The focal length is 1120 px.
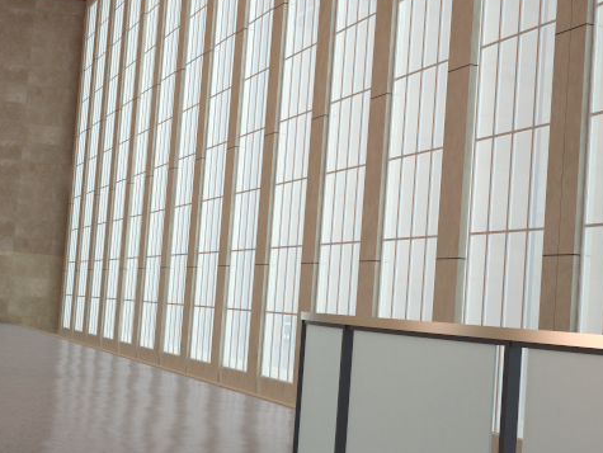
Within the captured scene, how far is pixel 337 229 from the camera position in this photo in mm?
25832

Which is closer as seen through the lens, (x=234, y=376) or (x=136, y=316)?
(x=234, y=376)

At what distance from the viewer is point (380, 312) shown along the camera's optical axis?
2340 cm

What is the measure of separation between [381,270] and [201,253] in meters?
12.8

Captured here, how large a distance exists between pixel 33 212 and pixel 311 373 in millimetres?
48352

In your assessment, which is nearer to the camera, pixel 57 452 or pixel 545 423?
pixel 545 423

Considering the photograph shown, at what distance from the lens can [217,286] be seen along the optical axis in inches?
1304

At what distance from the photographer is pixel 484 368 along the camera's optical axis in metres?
7.78

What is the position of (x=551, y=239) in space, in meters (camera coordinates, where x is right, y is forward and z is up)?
(3.82, 17.86, -0.20)

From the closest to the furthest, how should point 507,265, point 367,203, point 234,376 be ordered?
point 507,265
point 367,203
point 234,376

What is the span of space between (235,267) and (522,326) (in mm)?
14706

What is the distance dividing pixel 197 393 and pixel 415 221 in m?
5.46

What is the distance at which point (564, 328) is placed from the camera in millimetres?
17348

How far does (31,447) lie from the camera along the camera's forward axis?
1245cm

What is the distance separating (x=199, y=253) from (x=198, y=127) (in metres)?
4.22

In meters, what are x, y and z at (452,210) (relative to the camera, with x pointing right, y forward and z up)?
(2.70, 20.76, 0.30)

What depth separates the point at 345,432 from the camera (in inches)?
383

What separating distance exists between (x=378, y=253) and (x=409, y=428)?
1506 cm

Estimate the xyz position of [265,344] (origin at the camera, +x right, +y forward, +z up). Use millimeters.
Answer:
(-939, 29340, -3076)

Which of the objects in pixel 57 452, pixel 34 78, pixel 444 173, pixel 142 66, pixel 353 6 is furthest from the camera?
pixel 34 78

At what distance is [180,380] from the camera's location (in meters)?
25.6

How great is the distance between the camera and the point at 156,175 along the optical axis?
41.7 m

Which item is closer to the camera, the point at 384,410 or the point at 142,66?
the point at 384,410
